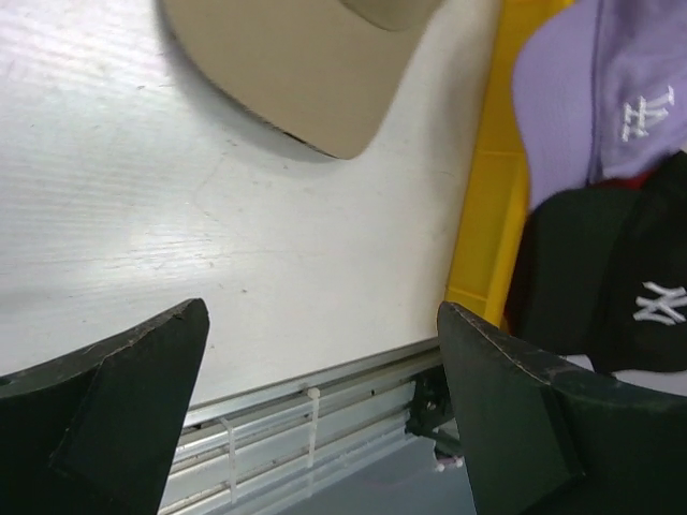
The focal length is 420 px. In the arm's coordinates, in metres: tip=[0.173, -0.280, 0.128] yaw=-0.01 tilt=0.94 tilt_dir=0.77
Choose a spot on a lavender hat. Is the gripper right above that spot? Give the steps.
Lavender hat: pixel (599, 75)
Spot straight below the gripper: (182, 251)
Offset right in the picture ≈ 0.279 m
Offset up in the picture ≈ 0.104 m
Picture right, in the arm's axes = (cos(yaw), sin(yaw)) = (cos(-0.01), sin(-0.01)) = (1.000, -0.010)
Picture up, in the arm's axes = (-sin(yaw), cos(yaw)) = (0.010, 1.000)
Move = offset right × picture right + offset up × picture up = 0.279 × (1.000, -0.010) + 0.104 × (0.010, 1.000) = (0.280, 0.101) m
New position = tip + move = (0.173, -0.280) + (0.280, 0.101) = (0.453, -0.179) m
Length of the move = √(0.280² + 0.101²) = 0.298 m
Lined up (within 0.02 m)? 0.298 ≥ 0.02, so no
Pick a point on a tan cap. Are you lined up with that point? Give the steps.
Tan cap: pixel (316, 67)
Spot straight below the gripper: (182, 251)
Offset right in the picture ≈ 0.072 m
Offset up in the picture ≈ 0.096 m
Picture right, in the arm's axes = (cos(yaw), sin(yaw)) = (cos(-0.01), sin(-0.01)) = (1.000, -0.010)
Picture up, in the arm's axes = (-sin(yaw), cos(yaw)) = (0.010, 1.000)
Move = offset right × picture right + offset up × picture up = 0.072 × (1.000, -0.010) + 0.096 × (0.010, 1.000) = (0.073, 0.095) m
New position = tip + move = (0.173, -0.280) + (0.073, 0.095) = (0.246, -0.185) m
Length of the move = √(0.073² + 0.095²) = 0.120 m
Lined up (within 0.02 m)? 0.120 ≥ 0.02, so no
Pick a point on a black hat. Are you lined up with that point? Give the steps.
Black hat: pixel (599, 278)
Spot straight below the gripper: (182, 251)
Offset right in the picture ≈ 0.283 m
Offset up in the picture ≈ -0.049 m
Picture right, in the arm's axes = (cos(yaw), sin(yaw)) = (cos(-0.01), sin(-0.01)) = (1.000, -0.010)
Picture up, in the arm's axes = (-sin(yaw), cos(yaw)) = (0.010, 1.000)
Move = offset right × picture right + offset up × picture up = 0.283 × (1.000, -0.010) + (-0.049) × (0.010, 1.000) = (0.283, -0.052) m
New position = tip + move = (0.173, -0.280) + (0.283, -0.052) = (0.456, -0.332) m
Length of the move = √(0.283² + (-0.052)²) = 0.288 m
Lined up (within 0.02 m)? 0.288 ≥ 0.02, so no
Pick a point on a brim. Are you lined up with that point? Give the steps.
Brim: pixel (552, 74)
Spot straight below the gripper: (182, 251)
Offset right in the picture ≈ 0.245 m
Offset up in the picture ≈ 0.102 m
Picture right, in the arm's axes = (cos(yaw), sin(yaw)) = (cos(-0.01), sin(-0.01)) = (1.000, -0.010)
Picture up, in the arm's axes = (-sin(yaw), cos(yaw)) = (0.010, 1.000)
Move = offset right × picture right + offset up × picture up = 0.245 × (1.000, -0.010) + 0.102 × (0.010, 1.000) = (0.246, 0.100) m
New position = tip + move = (0.173, -0.280) + (0.246, 0.100) = (0.419, -0.180) m
Length of the move = √(0.246² + 0.100²) = 0.266 m
Lined up (within 0.02 m)? 0.266 ≥ 0.02, so no
